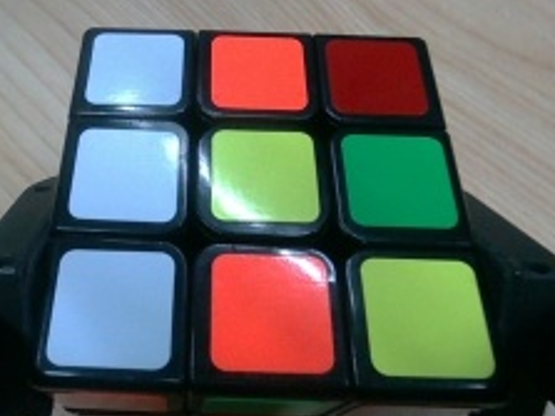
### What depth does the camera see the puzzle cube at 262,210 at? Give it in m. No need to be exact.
0.06

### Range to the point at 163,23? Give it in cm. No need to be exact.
16

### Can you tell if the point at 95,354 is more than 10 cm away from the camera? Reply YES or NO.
NO

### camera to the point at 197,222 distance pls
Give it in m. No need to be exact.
0.06

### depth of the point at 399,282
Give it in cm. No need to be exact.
6

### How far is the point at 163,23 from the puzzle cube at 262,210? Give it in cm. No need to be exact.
12

